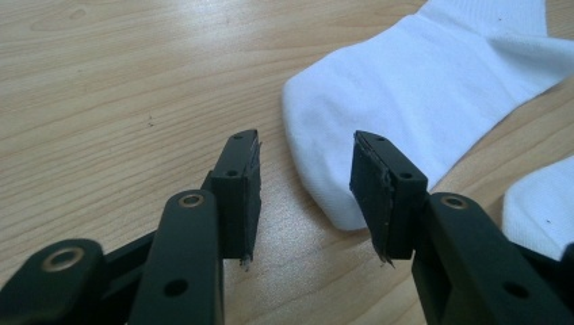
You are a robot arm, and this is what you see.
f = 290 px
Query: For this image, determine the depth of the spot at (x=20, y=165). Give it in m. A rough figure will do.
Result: 0.12 metres
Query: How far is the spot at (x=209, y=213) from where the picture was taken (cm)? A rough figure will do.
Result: 7 centimetres
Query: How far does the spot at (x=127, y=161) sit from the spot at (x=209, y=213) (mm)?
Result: 74 millimetres
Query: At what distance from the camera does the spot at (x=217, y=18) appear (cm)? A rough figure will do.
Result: 17 centimetres
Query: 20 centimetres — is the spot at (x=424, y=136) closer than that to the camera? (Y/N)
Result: Y
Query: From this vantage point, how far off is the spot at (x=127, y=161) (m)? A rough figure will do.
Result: 0.12 metres
